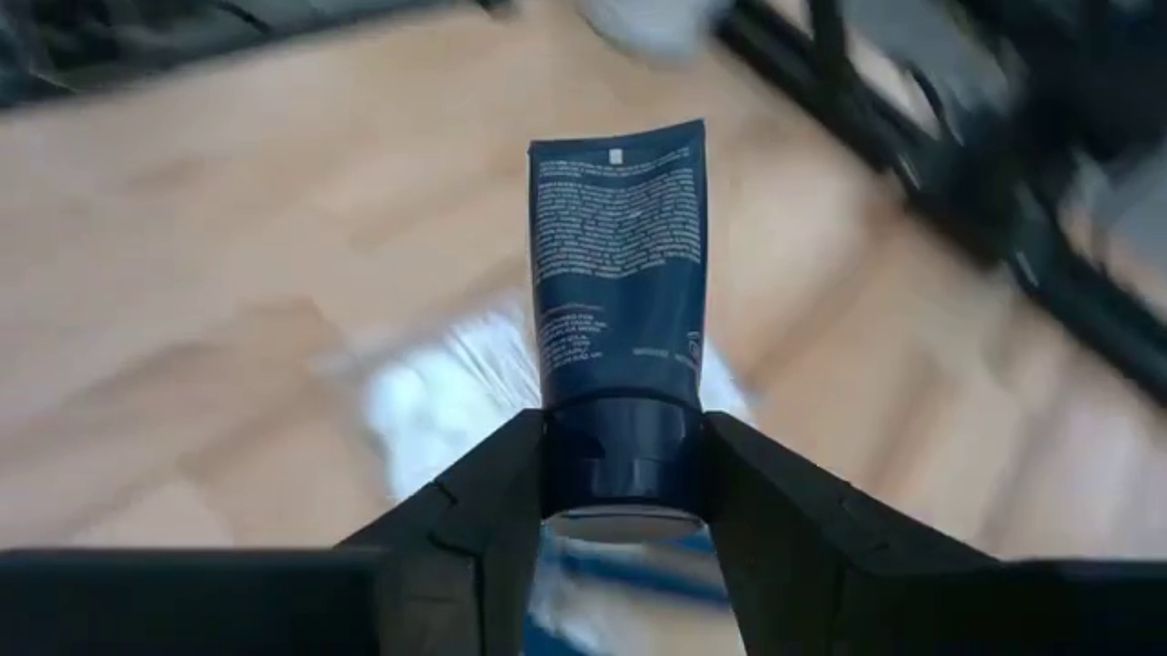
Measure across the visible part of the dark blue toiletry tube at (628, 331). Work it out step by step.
Actual size: about 2.9 cm
Endpoints: (537, 331), (702, 331)
Size in pixels = 702 - 537 = 165 px
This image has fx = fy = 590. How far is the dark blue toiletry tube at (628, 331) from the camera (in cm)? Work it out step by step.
Distance = focal length * actual size / size in pixels = 590 * 2.9 / 165 = 10.4 cm
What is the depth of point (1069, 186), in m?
0.407
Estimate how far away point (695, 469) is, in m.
0.097
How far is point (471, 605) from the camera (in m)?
0.058
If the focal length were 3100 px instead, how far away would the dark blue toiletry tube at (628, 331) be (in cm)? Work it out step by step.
Distance = focal length * actual size / size in pixels = 3100 * 2.9 / 165 = 54.5 cm
